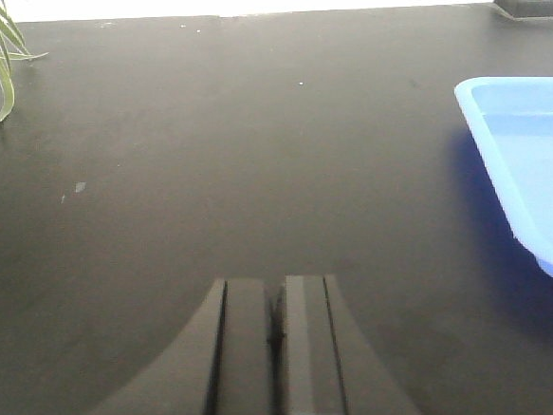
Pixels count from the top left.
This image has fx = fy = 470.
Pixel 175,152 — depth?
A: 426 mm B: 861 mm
A

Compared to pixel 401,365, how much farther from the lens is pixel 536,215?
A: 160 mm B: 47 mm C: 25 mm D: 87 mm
D

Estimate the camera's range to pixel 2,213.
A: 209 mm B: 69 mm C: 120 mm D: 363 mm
D

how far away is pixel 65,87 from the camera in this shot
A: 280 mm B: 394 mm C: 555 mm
C

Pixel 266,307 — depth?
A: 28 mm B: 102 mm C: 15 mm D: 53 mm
B

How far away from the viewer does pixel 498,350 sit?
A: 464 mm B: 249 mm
B

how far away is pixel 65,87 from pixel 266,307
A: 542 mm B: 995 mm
A

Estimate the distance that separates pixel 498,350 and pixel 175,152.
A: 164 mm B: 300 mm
B

